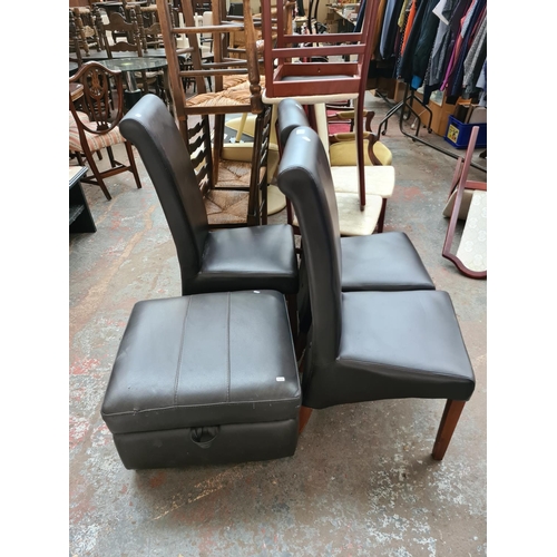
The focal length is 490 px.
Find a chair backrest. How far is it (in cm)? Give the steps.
Pixel: (315, 235)
Endpoints: (302, 126), (331, 362)
Size in pixels = sqrt((331 - 302)^2 + (362 - 126)^2) = 238 px
Real size ≈ 57.3 cm
Distance from the camera = focal length * real size / size in pixels = 490 * 57.3 / 238 = 118.0 cm
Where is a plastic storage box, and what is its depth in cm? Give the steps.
Pixel: (463, 134)
Endpoints: (447, 130), (486, 137)
Size in pixels = sqrt((486 - 447)^2 + (137 - 130)^2) = 40 px
Real size ≈ 27.6 cm
Distance from the camera = focal length * real size / size in pixels = 490 * 27.6 / 40 = 338.1 cm
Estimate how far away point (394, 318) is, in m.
1.44
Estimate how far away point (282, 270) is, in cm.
166.0
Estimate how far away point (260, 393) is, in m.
1.31
